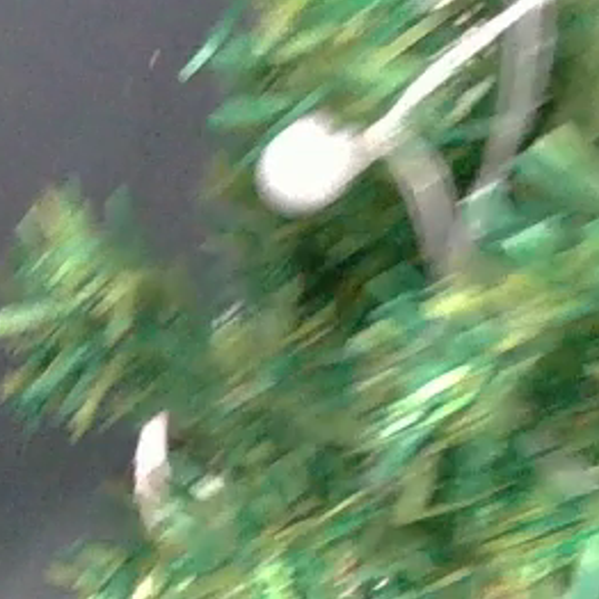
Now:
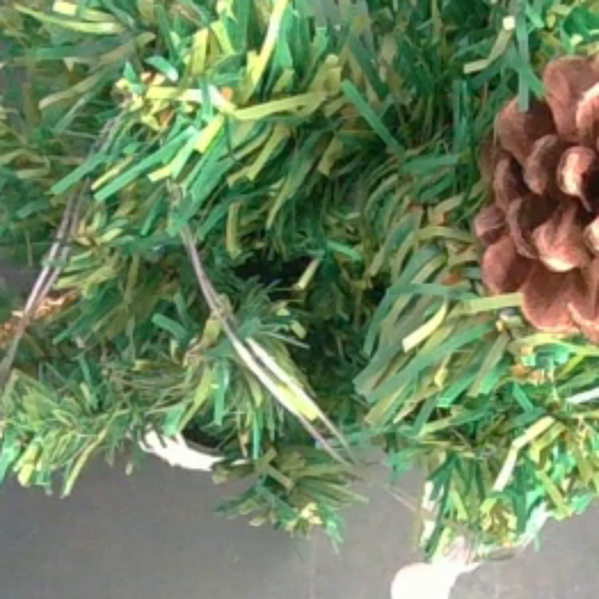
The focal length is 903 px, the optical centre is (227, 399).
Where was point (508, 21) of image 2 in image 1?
moved
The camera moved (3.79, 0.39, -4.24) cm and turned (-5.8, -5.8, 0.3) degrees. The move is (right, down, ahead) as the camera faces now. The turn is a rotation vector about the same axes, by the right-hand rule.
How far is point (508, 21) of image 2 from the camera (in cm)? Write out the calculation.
Match in image 1: it moved, so can't triangulate
Depth ~ 13.4 cm
